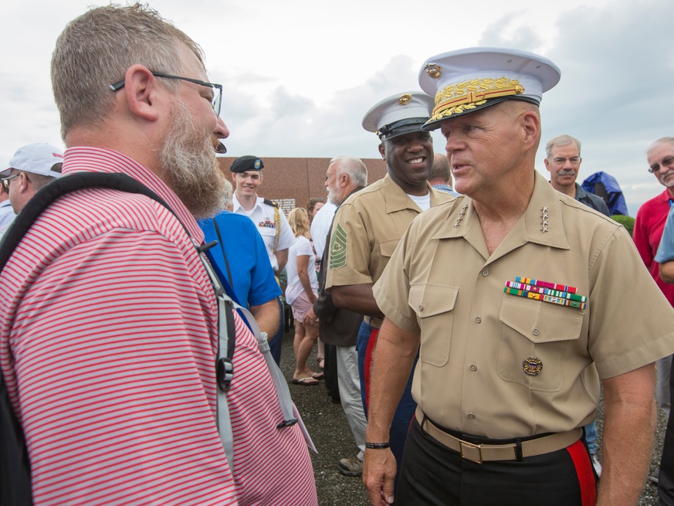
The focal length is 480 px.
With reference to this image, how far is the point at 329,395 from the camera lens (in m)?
5.14

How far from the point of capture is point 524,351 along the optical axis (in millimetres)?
1538

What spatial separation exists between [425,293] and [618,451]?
77cm

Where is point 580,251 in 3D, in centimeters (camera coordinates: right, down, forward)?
(77, 0, 154)

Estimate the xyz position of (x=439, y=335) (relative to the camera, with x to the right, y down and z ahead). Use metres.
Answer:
(0.36, 0.29, 1.71)

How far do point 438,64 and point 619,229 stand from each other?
35.0 inches

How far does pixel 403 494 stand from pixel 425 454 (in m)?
0.24

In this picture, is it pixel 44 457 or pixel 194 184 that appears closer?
pixel 44 457

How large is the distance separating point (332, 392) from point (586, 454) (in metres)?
3.09

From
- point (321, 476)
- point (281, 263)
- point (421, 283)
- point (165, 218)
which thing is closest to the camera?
point (165, 218)

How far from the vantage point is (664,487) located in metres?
2.98

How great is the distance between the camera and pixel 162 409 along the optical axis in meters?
0.72

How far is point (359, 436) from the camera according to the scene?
3.54 m

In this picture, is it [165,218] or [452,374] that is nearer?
[165,218]

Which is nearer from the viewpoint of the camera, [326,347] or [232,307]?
[232,307]

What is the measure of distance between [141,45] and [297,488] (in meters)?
1.18

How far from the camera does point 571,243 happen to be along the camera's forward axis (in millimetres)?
1562

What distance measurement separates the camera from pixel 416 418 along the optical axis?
1891mm

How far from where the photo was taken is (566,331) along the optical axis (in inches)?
59.4

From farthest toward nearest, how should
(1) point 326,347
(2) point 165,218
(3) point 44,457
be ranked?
(1) point 326,347 → (2) point 165,218 → (3) point 44,457

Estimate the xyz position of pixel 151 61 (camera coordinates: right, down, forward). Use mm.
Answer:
(-440, -455, 1132)

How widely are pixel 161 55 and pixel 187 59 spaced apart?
0.24 ft

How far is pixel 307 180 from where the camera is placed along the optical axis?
517 inches
